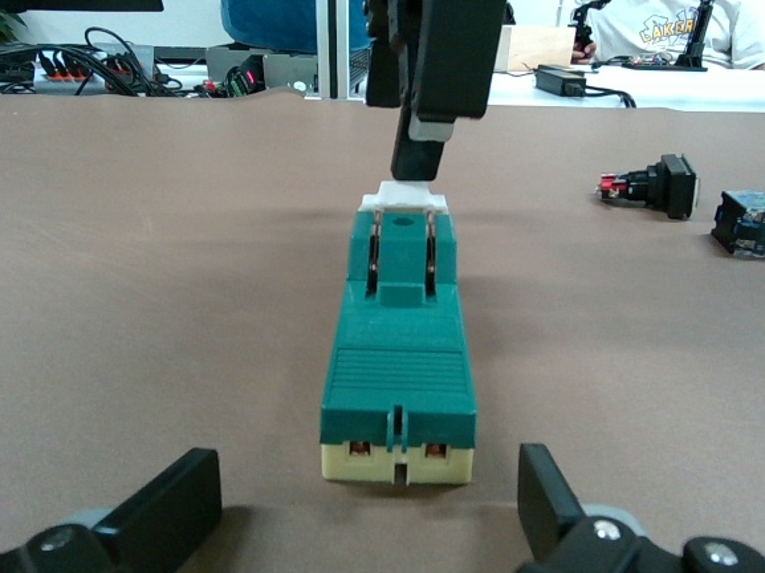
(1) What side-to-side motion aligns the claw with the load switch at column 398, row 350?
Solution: right by 0.4 in
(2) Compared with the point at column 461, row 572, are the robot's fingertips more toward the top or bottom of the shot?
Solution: top
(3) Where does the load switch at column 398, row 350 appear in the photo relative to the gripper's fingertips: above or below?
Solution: above
